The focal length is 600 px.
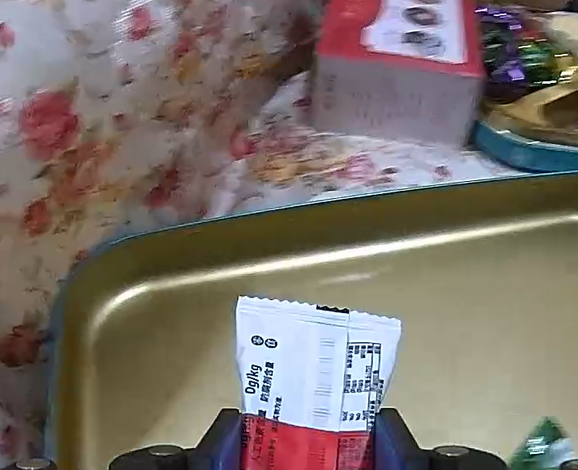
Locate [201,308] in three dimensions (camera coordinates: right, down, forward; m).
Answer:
(-0.043, 0.036, 0.290)

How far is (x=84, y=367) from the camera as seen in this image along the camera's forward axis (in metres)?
0.26

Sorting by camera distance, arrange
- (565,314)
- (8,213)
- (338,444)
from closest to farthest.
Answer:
1. (338,444)
2. (8,213)
3. (565,314)

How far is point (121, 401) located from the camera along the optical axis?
0.25m

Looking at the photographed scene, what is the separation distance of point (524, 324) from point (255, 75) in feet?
0.72

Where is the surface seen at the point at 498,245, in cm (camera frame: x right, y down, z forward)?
(11.4, 0.5, 31.2)

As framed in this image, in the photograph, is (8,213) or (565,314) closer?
(8,213)

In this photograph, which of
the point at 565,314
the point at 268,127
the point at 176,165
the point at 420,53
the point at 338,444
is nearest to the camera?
the point at 338,444

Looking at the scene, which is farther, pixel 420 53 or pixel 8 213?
pixel 420 53

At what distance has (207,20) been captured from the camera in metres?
0.28

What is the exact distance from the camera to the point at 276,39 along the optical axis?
37.0 centimetres

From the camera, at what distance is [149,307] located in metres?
0.29

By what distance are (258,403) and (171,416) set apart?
11.3 cm

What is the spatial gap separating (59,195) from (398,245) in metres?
0.17

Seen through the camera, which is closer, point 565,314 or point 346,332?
point 346,332

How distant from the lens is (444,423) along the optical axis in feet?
0.80

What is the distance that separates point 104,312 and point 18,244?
0.287 feet

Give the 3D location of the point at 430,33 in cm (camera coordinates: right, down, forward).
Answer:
(8.8, -12.8, 35.6)

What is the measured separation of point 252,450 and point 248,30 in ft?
0.83

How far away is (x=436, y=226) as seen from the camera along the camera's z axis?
1.029ft

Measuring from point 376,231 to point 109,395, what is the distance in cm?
15.6

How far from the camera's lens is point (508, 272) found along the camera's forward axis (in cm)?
29.9

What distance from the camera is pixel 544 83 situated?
0.36 metres
